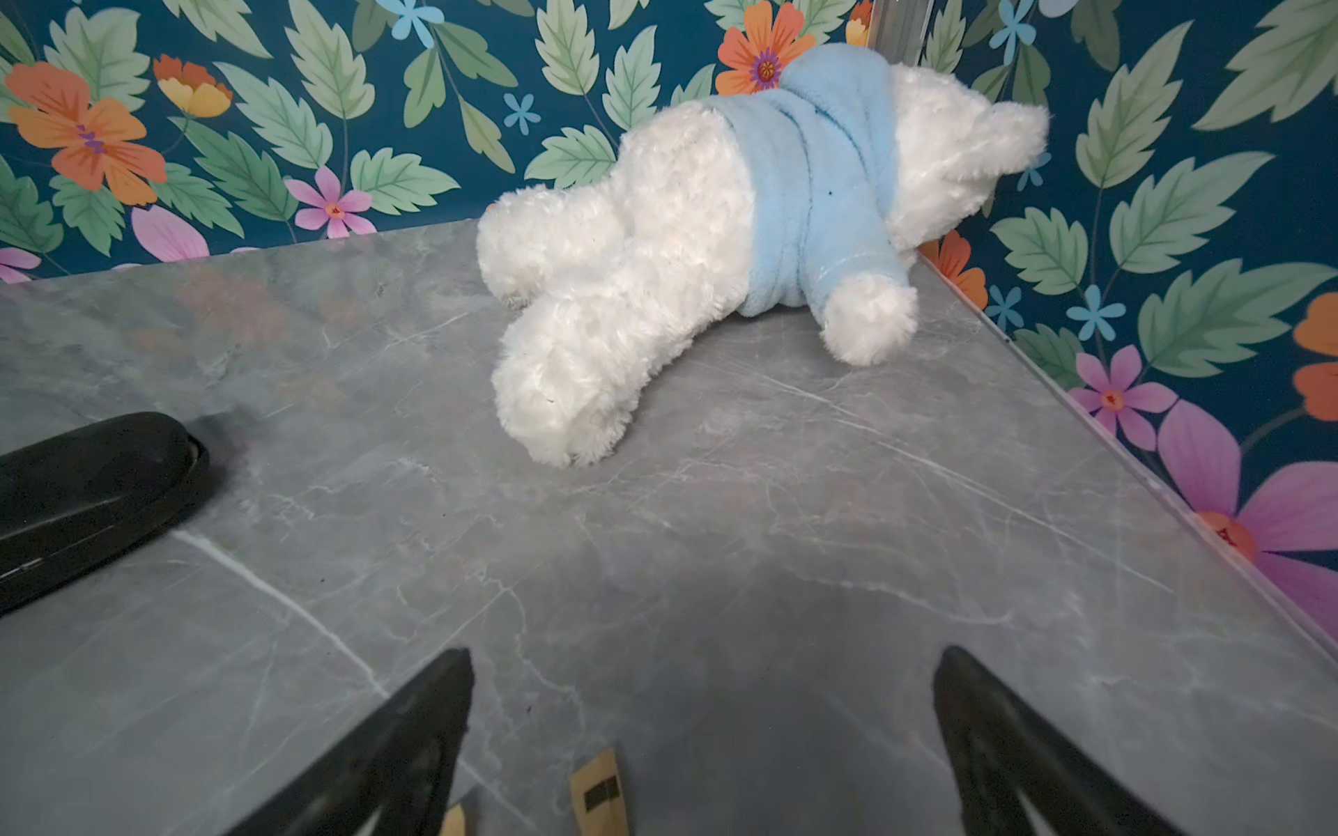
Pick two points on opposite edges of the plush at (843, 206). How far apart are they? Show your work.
Physical span ~ 26.7 cm
Opposite edges: (501, 349), (1049, 121)
Span in the image = sqrt((1049 - 501)**2 + (349 - 121)**2) = 594 px
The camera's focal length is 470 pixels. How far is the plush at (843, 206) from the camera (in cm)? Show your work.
Depth = focal length * physical span / span in the image = 470 * 26.7 / 594 = 21.1 cm
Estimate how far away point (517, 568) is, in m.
0.192
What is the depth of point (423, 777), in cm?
8.6
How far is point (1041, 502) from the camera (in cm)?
21.0
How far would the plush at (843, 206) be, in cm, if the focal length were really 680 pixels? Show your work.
Depth = focal length * physical span / span in the image = 680 * 26.7 / 594 = 30.6 cm
